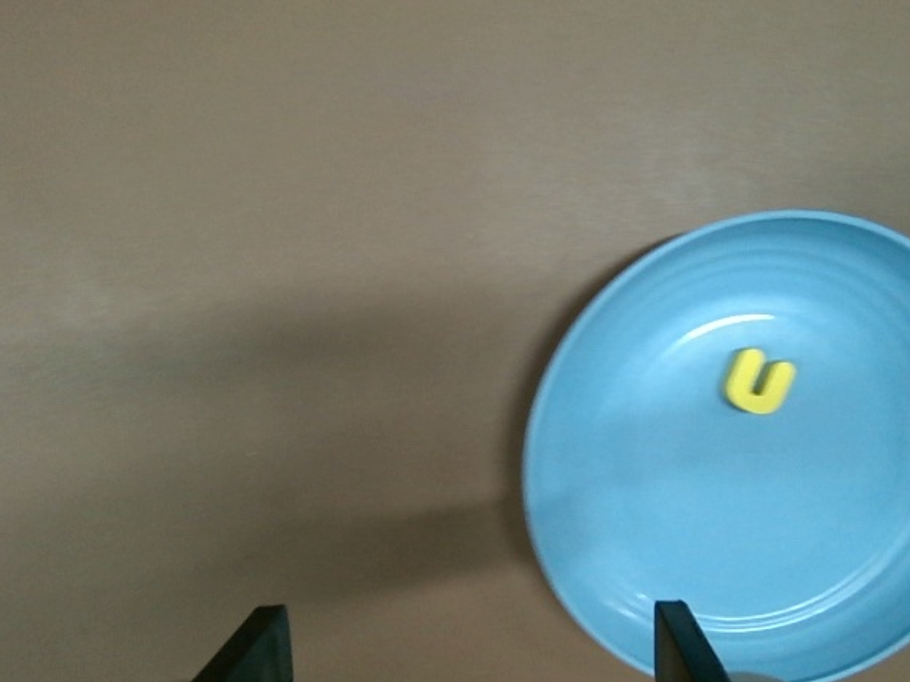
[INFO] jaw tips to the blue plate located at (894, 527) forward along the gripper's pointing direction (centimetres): 9.9
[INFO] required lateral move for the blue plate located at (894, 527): right
